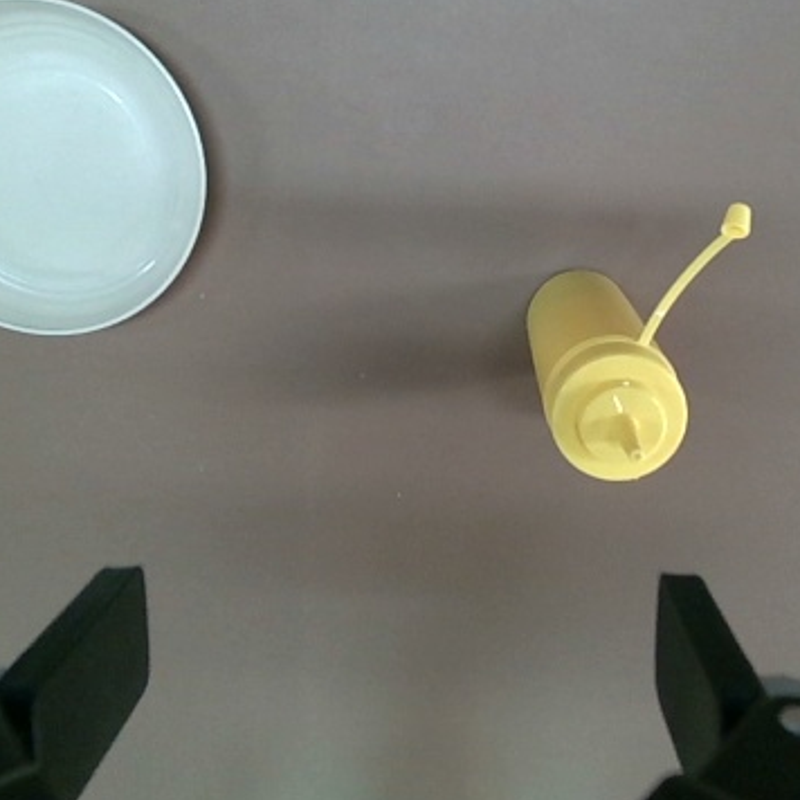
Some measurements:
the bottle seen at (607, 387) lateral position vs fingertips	7.5 cm to the right.
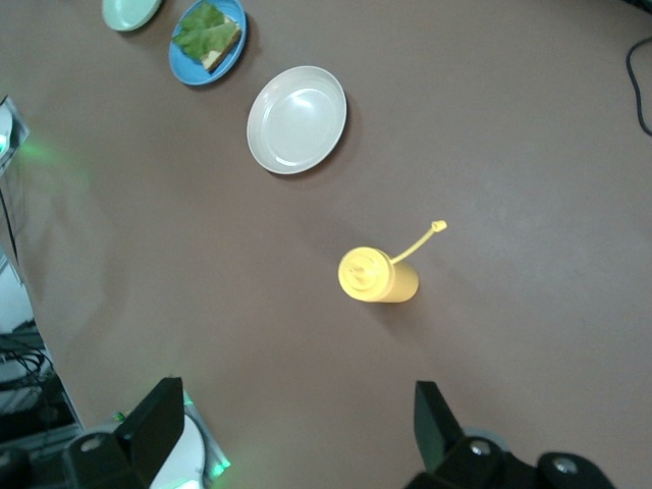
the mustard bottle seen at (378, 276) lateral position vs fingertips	7.0 cm to the right.
